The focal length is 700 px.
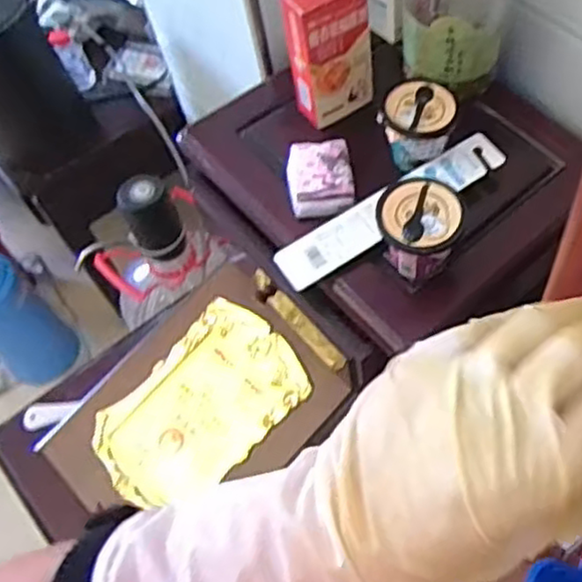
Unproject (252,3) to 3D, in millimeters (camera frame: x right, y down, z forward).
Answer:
(-38, -294, 710)

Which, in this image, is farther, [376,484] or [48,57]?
[48,57]

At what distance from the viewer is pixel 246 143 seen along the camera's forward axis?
0.691 metres

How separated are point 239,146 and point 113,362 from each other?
31.9 cm

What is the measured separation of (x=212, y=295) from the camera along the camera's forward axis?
2.667 feet

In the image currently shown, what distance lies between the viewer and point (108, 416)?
816mm

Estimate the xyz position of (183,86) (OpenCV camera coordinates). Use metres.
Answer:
(-0.161, -0.321, 1.114)

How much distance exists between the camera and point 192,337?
814 mm

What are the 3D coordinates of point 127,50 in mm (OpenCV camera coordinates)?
(-265, -404, 1207)

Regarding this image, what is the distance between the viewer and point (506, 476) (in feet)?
0.666

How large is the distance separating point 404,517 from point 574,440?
0.058m

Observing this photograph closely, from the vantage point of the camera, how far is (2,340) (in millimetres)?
1408

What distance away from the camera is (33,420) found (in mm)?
867

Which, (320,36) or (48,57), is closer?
(320,36)

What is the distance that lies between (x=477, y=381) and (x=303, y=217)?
43.7 centimetres

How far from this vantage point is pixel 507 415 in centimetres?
20.8

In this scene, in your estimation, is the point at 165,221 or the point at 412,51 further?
the point at 165,221

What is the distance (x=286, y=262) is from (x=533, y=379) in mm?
412

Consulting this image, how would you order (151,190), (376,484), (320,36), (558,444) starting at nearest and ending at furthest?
(558,444)
(376,484)
(320,36)
(151,190)

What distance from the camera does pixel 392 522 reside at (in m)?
0.223

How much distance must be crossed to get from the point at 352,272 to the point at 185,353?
10.72 inches

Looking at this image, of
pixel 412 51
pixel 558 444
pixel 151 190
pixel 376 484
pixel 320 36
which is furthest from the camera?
pixel 151 190

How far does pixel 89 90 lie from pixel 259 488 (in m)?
1.003
